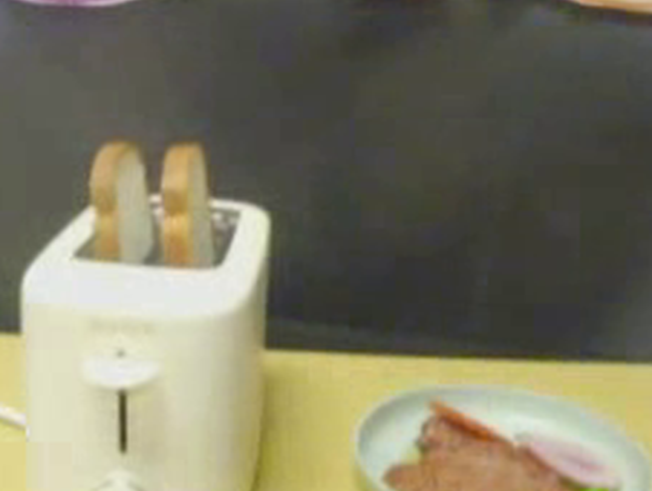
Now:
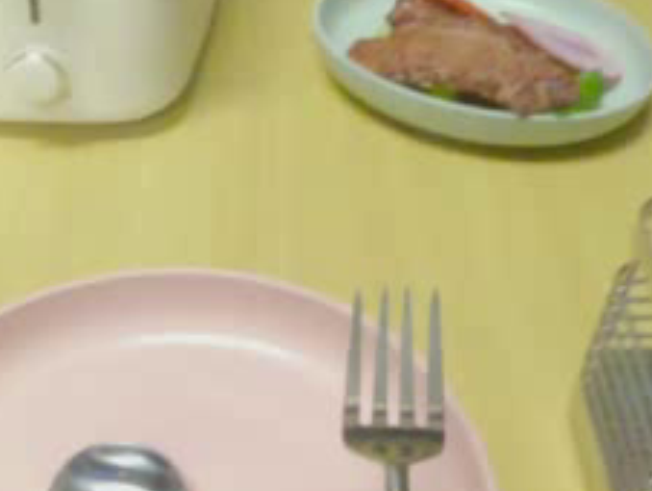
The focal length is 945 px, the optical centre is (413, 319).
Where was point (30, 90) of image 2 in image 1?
out of view
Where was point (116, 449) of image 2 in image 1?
out of view
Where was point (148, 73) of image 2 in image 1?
out of view
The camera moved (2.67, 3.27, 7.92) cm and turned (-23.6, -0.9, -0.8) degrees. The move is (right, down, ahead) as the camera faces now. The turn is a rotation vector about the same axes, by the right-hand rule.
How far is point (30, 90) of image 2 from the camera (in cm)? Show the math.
Same point in image 1: out of view, so can't triangulate
Depth by eye ≈ 39.8 cm
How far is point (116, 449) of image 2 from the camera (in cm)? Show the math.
Same point in image 1: out of view, so can't triangulate
Depth by eye ≈ 29.1 cm
